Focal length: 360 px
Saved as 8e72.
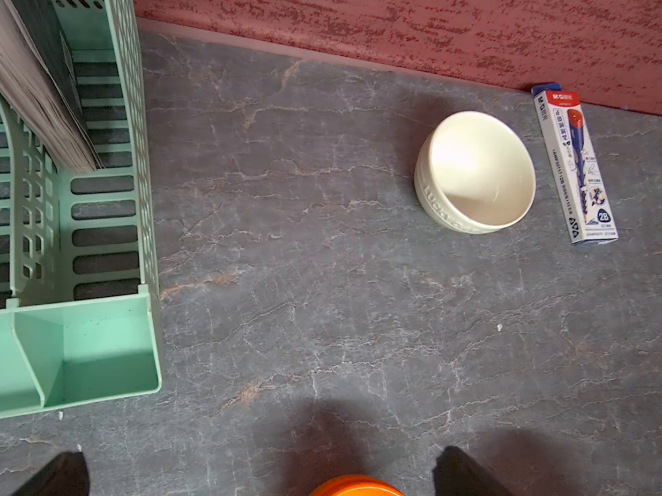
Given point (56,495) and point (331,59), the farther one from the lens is point (331,59).
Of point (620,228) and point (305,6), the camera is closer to point (305,6).
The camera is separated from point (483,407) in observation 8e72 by 0.392 metres.
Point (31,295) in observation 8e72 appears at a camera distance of 0.214 metres.
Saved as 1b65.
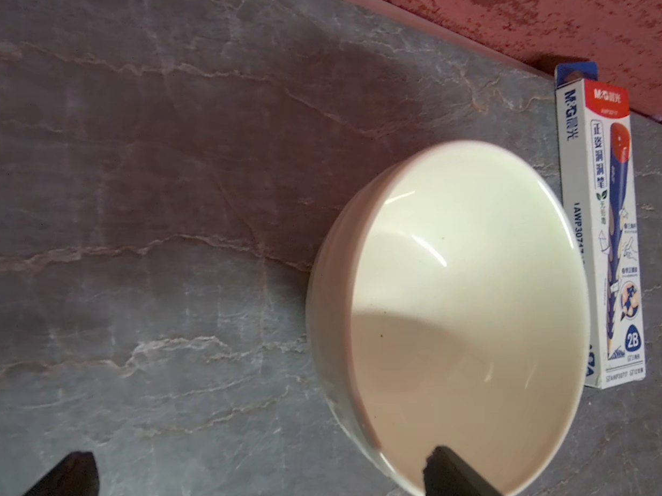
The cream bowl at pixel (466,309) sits 0.182 metres from the camera.
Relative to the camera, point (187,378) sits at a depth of 0.137 metres.
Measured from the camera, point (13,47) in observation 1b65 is 0.112 metres away.
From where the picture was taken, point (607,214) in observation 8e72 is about 0.495 metres away.
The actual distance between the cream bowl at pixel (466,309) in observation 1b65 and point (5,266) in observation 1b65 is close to 0.190 metres.
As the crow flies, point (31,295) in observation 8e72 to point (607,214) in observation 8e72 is 0.593 metres.
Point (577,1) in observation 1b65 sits 0.248 metres from the camera.
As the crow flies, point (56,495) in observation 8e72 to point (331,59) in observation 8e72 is 0.455 metres.
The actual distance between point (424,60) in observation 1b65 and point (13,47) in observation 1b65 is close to 0.196 metres.
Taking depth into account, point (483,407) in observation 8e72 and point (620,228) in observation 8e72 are 0.288 metres apart.
